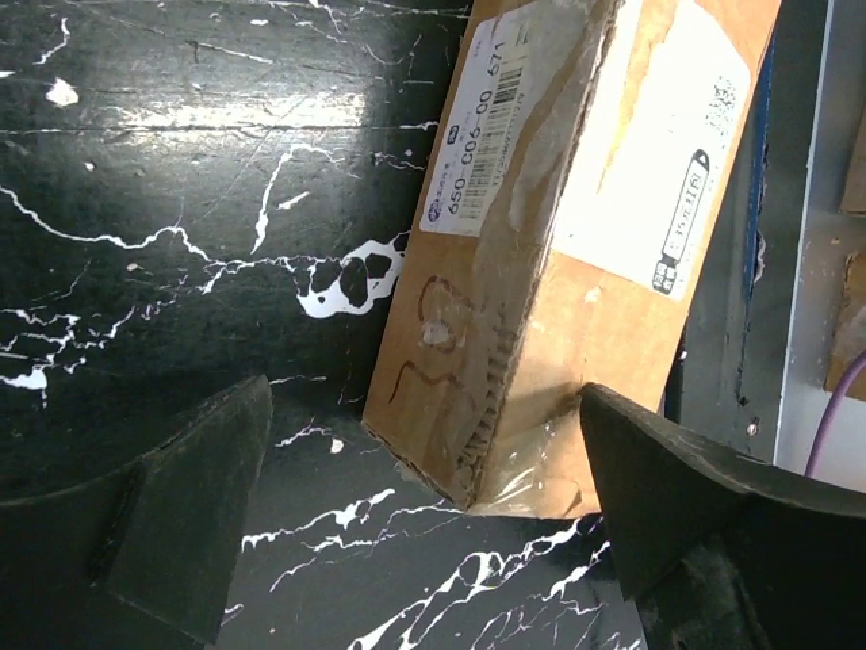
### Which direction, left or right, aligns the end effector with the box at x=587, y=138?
right

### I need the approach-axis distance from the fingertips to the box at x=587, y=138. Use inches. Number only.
1.7

